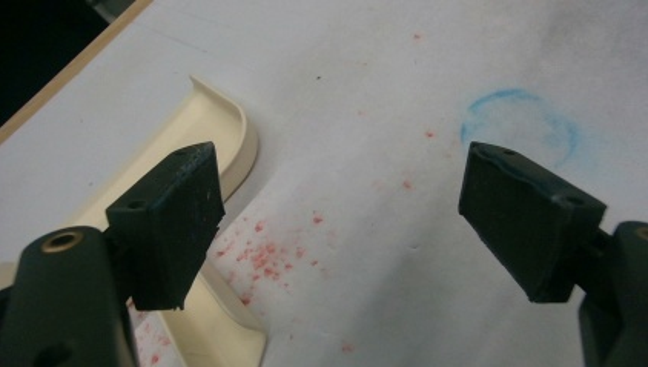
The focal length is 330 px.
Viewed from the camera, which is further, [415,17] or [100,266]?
[415,17]

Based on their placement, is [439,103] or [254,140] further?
[254,140]

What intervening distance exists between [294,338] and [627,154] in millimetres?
153

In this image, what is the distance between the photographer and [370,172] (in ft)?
0.55

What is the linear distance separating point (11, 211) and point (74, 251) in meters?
0.28

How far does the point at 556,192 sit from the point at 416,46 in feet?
0.48

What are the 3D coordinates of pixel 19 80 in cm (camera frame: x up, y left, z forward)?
(42.1, 124.7, 135.8)

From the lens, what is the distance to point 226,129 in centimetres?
21.6

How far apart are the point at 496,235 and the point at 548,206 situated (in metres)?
0.02

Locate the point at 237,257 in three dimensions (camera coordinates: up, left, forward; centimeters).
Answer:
(-3.8, 4.4, 17.0)

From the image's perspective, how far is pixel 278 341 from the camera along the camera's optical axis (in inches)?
5.61

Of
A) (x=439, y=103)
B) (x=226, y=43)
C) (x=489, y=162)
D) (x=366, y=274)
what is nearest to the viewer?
(x=489, y=162)

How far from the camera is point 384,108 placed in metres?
0.18

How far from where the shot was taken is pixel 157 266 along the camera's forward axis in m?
0.07

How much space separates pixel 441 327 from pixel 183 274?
9.5 centimetres

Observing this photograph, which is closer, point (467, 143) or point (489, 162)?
point (489, 162)

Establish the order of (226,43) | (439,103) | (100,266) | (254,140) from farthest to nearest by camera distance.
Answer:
(226,43) > (254,140) > (439,103) > (100,266)

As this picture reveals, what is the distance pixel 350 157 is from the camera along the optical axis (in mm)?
175

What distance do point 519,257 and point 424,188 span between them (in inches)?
2.86

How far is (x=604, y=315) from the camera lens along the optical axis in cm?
6.5

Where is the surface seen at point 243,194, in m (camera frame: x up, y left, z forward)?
(-0.006, 0.045, 0.188)

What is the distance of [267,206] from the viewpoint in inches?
7.02

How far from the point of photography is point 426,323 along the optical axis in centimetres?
12.6
